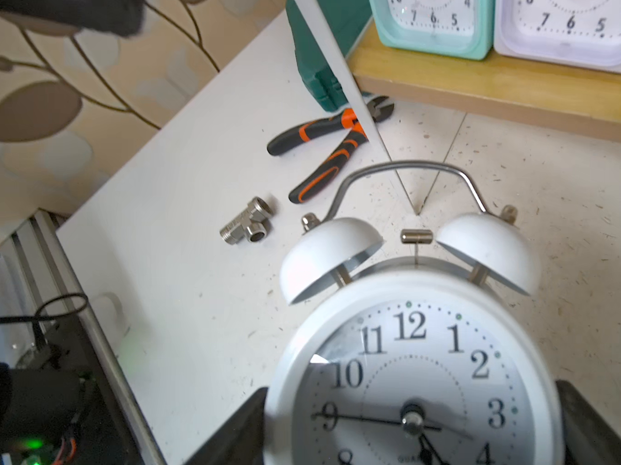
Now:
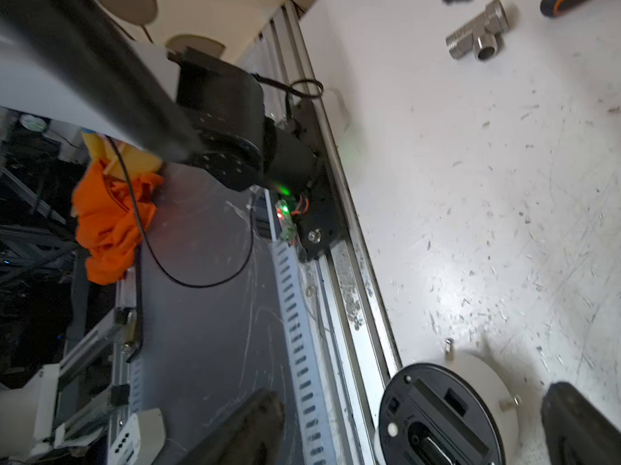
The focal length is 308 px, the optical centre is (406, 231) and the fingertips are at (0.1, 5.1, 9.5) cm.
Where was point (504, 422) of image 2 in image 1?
out of view
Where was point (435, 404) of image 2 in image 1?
out of view
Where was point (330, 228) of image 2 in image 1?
[111, 462]
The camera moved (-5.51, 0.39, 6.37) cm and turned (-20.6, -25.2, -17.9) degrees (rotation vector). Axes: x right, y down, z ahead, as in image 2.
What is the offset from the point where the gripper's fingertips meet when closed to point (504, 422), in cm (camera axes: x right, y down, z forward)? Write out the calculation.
In image 1: out of view, so can't triangulate
Depth by eye ≈ 19.2 cm
Right of the camera ≈ 6.1 cm
Down from the camera ≈ 11.1 cm
From the fingertips = (right, down, depth) - fingertips = (6.1, 11.1, 19.2) - (0.1, 5.1, 9.5) = (6.0, 6.0, 9.7) cm
Between the fingers? no
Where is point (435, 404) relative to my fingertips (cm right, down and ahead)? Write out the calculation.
In image 1: out of view, so can't triangulate
Depth by eye ≈ 18.3 cm
Right of the camera ≈ 1.7 cm
Down from the camera ≈ 9.6 cm
From the fingertips = (right, down, depth) - fingertips = (1.7, 9.6, 18.3) - (0.1, 5.1, 9.5) = (1.6, 4.5, 8.8) cm
Between the fingers? no
